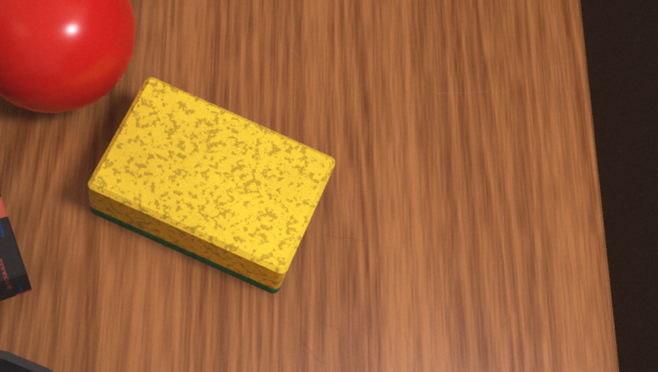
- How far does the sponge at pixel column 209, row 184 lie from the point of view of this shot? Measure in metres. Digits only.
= 0.438
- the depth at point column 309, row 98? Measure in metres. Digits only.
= 0.496
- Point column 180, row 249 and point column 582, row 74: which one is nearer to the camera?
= point column 180, row 249
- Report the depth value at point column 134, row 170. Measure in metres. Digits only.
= 0.435
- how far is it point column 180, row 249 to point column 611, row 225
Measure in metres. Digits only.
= 0.464
